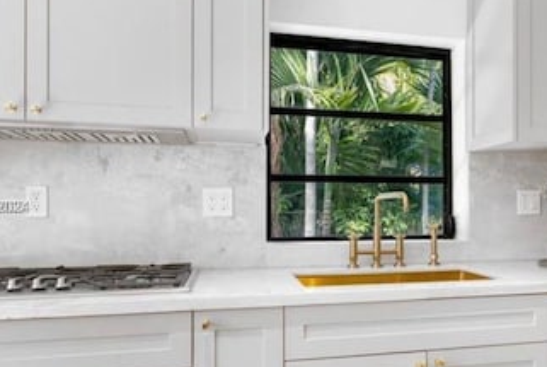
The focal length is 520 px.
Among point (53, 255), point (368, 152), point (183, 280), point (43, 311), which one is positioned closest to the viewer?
point (43, 311)

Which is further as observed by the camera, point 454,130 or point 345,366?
point 454,130

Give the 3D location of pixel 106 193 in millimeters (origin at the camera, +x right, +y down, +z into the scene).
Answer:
(-606, 43, 2074)

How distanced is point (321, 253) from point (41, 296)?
1.07 metres

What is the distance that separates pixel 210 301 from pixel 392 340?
564mm

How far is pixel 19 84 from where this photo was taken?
1693 millimetres

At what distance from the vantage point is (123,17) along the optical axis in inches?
68.0

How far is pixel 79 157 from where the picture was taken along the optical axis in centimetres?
207

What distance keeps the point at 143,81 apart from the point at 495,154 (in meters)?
1.53

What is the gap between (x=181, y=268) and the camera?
1.93 meters

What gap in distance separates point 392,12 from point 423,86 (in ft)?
1.24

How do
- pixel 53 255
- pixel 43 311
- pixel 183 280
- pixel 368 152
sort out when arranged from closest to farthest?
pixel 43 311, pixel 183 280, pixel 53 255, pixel 368 152

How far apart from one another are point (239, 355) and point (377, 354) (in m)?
0.41

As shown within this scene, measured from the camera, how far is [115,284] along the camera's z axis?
157cm

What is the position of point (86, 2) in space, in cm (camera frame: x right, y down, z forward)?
(-55, -54, 172)

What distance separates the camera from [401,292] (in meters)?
1.54

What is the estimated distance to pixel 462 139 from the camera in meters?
2.32

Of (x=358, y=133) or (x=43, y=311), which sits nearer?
(x=43, y=311)

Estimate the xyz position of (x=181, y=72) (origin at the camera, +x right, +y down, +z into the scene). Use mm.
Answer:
(-279, -348, 1745)

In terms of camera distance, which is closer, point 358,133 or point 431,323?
point 431,323

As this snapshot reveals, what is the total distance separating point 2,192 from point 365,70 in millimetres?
1547

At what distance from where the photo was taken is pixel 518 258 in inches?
89.3

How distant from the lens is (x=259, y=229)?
2.14 metres
